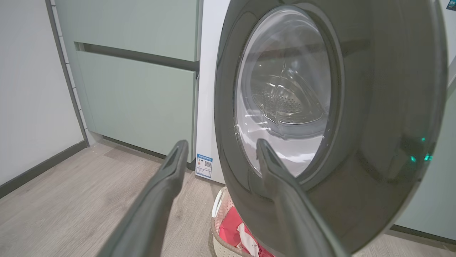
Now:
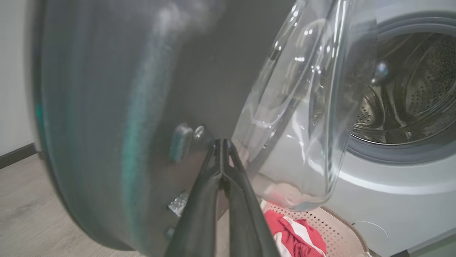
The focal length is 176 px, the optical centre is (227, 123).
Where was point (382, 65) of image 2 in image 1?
[296, 61]
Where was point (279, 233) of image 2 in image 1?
[242, 224]
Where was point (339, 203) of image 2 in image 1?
hidden
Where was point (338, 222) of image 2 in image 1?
hidden
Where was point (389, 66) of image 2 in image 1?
[302, 61]
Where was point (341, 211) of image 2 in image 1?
hidden
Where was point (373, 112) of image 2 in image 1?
[302, 101]
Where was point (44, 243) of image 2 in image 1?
out of view
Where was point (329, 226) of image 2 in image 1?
hidden
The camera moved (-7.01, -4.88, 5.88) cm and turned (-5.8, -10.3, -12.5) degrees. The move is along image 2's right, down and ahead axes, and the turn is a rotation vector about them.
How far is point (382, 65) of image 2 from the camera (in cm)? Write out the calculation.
In image 1: (296, 61)
Lens distortion: too large to triangulate
Depth ≈ 63.5 cm
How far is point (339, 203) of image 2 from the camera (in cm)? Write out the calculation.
In image 1: hidden, so can't triangulate
Depth ≈ 55.2 cm
